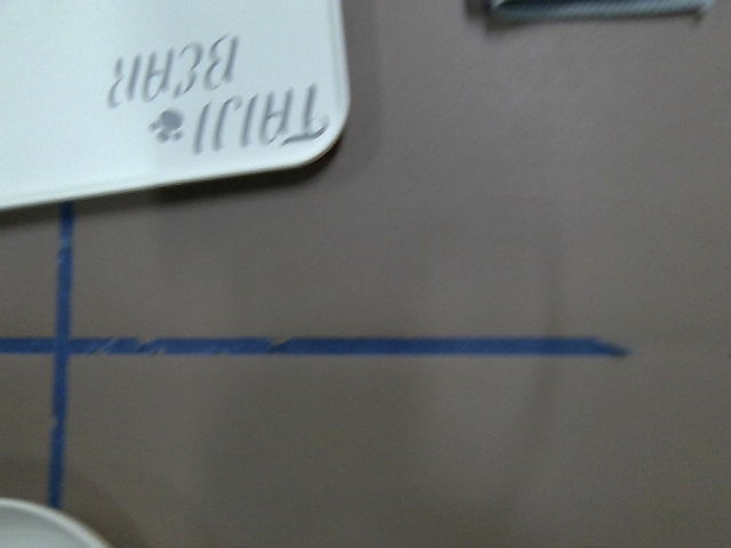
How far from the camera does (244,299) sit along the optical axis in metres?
0.302

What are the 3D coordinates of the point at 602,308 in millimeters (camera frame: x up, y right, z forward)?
(-19, 125, 280)

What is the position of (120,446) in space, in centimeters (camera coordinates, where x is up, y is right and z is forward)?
(-10.2, -14.3, 30.6)

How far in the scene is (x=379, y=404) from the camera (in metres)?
0.290

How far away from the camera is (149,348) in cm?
30.7

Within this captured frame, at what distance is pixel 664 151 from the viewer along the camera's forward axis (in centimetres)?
28.1

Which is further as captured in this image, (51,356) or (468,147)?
(51,356)

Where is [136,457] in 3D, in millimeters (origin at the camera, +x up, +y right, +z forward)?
(-107, -133, 305)

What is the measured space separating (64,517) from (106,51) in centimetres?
27.2

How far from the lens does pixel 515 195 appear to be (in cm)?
28.8

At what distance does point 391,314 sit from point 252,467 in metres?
0.116

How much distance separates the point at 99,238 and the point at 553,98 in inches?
10.72

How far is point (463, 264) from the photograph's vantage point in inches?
11.39

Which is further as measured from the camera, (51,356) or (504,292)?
(51,356)

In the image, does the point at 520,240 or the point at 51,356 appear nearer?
the point at 520,240

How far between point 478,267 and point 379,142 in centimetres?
8.9

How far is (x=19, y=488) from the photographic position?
311 millimetres

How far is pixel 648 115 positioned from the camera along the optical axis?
0.283 m

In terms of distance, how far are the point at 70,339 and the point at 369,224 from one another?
0.190 m

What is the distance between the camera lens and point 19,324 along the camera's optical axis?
31.7 cm

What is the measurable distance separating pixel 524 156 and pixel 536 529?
19.9 centimetres
